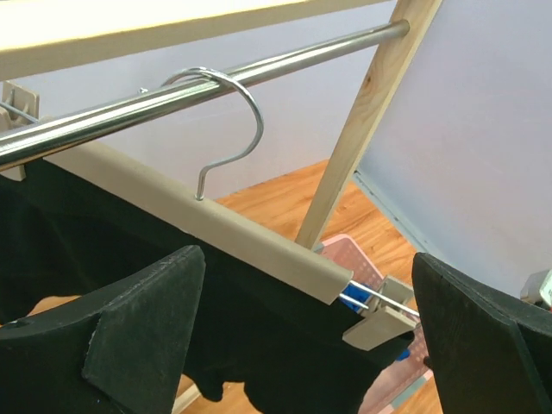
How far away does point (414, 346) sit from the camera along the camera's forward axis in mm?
661

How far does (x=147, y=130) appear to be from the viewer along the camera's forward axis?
59.4 cm

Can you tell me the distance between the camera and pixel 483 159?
760 mm

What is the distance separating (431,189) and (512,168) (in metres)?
0.20

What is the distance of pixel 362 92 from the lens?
0.29m

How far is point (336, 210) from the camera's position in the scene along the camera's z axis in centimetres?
89.1

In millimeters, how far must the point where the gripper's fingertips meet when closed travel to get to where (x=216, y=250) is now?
108

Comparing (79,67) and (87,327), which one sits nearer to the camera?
(87,327)

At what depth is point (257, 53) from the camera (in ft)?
1.98

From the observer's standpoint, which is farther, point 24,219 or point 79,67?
point 79,67

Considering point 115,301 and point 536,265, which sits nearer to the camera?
point 115,301

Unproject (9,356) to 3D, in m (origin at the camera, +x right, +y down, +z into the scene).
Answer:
(-0.040, 0.022, 0.058)

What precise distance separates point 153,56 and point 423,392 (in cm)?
70.4

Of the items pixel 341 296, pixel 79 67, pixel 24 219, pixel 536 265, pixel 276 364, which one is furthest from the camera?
pixel 536 265

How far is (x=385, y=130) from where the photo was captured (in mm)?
949

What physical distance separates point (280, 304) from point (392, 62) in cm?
18.5

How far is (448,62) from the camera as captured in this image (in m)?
0.75

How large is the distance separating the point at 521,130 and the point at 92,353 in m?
0.81

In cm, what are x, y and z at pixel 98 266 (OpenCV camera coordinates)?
(-12.5, 4.2, 27.2)

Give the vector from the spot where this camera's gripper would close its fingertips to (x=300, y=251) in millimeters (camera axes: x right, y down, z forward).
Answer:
(2, 4, 56)

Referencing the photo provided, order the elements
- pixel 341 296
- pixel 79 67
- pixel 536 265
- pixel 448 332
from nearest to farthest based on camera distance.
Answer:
1. pixel 448 332
2. pixel 341 296
3. pixel 79 67
4. pixel 536 265

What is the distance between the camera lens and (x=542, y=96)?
0.63 m

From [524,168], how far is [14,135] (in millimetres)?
815

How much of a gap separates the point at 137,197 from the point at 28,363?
160mm

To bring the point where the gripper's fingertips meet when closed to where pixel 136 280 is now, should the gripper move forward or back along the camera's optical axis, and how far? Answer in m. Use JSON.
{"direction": "back", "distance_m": 0.039}

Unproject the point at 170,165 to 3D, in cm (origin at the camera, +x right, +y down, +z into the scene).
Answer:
(-18.5, -7.4, 67.6)

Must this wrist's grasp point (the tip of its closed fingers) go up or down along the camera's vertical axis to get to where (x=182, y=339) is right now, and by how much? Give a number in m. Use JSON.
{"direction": "down", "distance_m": 0.026}
